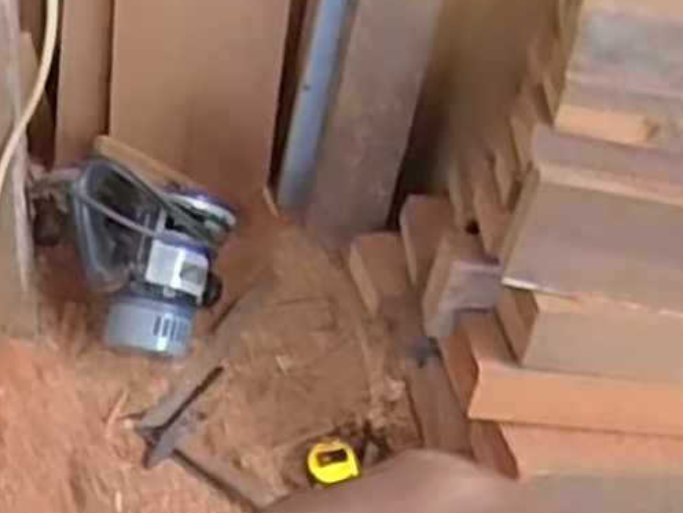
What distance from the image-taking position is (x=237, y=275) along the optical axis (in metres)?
1.482

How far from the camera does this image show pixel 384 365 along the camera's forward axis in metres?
1.410

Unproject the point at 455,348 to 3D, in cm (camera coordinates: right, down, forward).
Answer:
(12.8, 10.7, 132.5)

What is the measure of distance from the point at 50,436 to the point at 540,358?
57.1 centimetres

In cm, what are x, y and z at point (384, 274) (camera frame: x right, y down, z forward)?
(4.7, 2.2, 135.1)

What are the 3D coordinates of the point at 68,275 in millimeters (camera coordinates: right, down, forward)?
(-350, 25, 1382)

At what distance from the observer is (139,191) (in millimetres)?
1268

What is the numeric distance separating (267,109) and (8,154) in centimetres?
40.5

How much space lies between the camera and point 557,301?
117.0 cm

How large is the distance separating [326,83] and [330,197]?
0.518 feet

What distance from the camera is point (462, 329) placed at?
1271 millimetres

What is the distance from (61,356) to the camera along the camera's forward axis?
4.383 ft

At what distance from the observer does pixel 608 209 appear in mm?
1081

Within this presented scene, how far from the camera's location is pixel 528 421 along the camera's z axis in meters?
1.211

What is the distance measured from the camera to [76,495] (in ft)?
4.110

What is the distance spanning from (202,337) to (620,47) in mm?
610
